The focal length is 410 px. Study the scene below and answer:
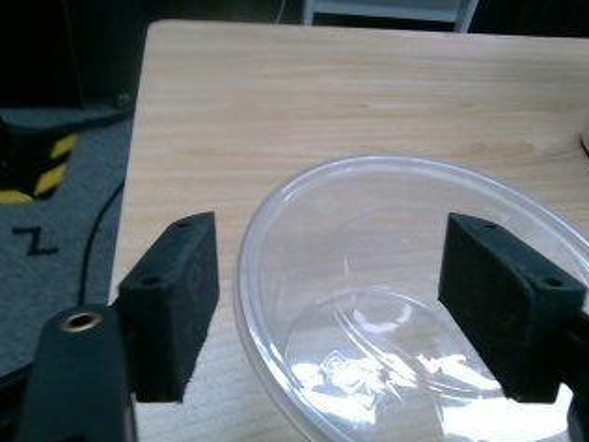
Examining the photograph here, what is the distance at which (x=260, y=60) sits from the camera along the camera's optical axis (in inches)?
14.47

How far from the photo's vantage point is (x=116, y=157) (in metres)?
1.215

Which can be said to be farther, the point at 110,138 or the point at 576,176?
the point at 110,138

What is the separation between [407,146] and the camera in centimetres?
29.1

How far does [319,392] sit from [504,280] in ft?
0.314

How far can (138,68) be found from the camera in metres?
1.322

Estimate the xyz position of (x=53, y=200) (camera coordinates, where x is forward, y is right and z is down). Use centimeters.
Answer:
(105.7, -63.7, -5.4)

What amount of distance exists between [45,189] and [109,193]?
16.2 cm

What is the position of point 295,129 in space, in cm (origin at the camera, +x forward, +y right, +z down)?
(29.0, 0.1, -6.5)

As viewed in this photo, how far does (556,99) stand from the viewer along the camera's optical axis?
379 mm

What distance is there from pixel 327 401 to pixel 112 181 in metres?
1.140

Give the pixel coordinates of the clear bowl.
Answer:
(416, 312)

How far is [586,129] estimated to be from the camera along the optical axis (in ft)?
1.026

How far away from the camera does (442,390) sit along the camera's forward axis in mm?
158

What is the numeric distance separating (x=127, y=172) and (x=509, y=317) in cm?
21.9

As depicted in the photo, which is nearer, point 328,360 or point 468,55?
point 328,360

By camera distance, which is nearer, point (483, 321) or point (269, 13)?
point (483, 321)

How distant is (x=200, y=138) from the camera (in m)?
0.269
